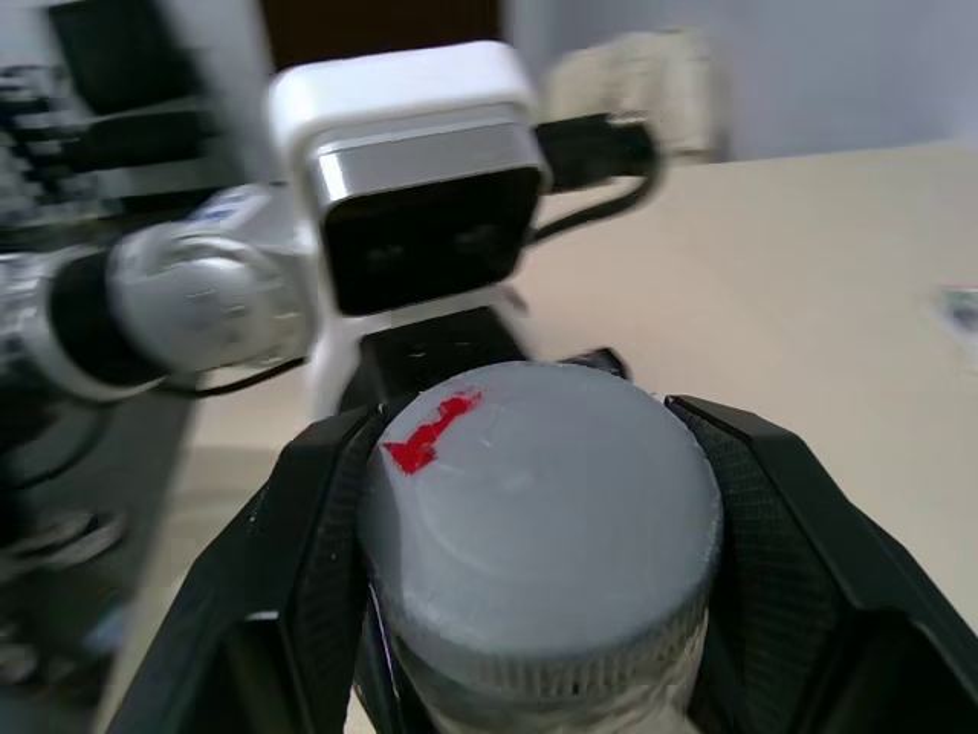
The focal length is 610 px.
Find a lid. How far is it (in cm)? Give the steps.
Location: (537, 522)
Edge pixels: (364, 547), (718, 547)
Size in pixels = 718 - 364 = 354 px
Actual size ≈ 4.2 cm
Distance = focal length * actual size / size in pixels = 610 * 4.2 / 354 = 7.2 cm
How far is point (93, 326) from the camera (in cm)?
21.1
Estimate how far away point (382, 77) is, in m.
0.10
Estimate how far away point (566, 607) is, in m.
0.07
